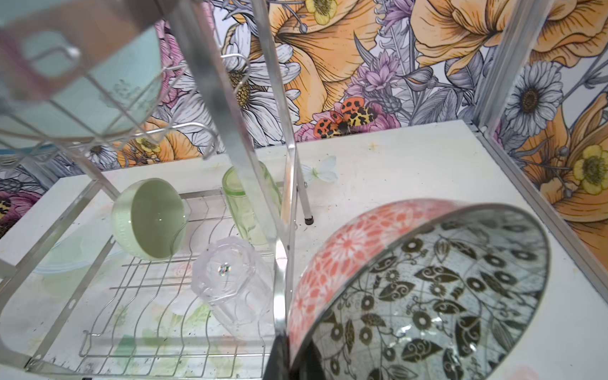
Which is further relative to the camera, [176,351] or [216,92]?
[176,351]

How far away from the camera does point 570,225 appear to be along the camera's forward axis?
40.1 centimetres

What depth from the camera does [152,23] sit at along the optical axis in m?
0.094

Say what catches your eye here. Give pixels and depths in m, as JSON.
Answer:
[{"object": "pink-patterned bowl", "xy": [420, 310], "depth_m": 0.140}]

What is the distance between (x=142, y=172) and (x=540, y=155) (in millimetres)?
885

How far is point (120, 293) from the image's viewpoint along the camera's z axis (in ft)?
1.256

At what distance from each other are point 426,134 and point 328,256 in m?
0.548

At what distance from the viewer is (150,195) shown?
353 mm

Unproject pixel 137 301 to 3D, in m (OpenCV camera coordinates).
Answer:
(-0.275, 0.172, 0.368)

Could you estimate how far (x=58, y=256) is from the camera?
0.469m

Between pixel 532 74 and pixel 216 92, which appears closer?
pixel 216 92

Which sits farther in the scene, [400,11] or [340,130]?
[340,130]

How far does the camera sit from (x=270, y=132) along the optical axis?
24.73 inches

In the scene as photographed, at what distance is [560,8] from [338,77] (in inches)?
13.73

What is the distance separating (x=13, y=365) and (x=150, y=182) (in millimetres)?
236

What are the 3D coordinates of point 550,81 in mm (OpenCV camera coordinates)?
(408, -166, 436)

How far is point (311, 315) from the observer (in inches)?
2.79

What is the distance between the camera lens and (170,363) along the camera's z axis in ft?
0.975
